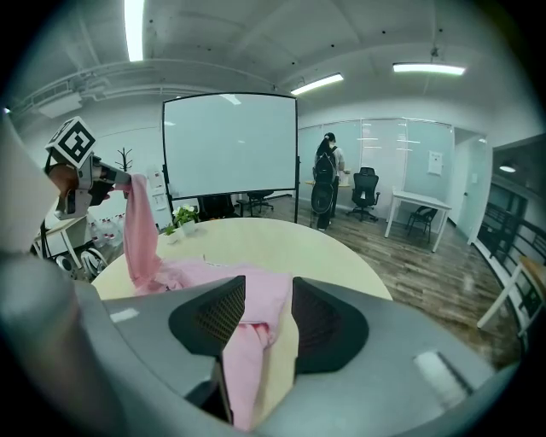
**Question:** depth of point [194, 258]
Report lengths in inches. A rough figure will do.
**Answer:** It's roughly 15 in from the lens.

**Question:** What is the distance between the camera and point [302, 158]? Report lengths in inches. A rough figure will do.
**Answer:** Approximately 153 in.

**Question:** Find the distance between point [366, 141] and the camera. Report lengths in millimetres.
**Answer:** I'd estimate 2412 mm.

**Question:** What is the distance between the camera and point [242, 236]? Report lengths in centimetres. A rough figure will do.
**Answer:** 57 cm.

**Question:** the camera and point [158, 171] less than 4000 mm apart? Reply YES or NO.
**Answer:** YES.

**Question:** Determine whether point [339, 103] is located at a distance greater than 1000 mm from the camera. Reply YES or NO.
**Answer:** YES.

